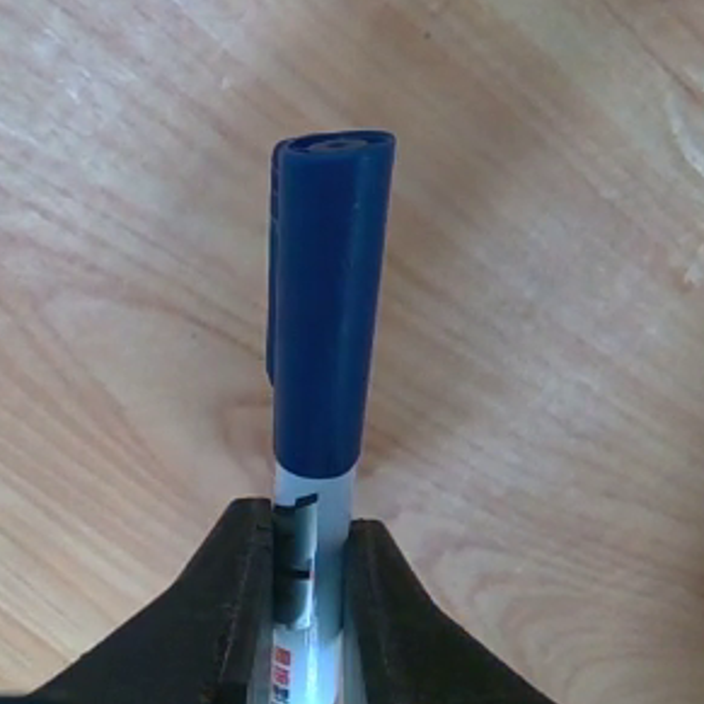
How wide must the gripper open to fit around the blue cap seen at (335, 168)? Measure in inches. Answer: 0.5 in.
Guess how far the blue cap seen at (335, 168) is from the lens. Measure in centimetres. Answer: 10.6 cm.
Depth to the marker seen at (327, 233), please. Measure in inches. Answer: 4.3 in.
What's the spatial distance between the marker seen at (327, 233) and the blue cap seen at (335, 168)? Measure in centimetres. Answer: 0.7 cm.
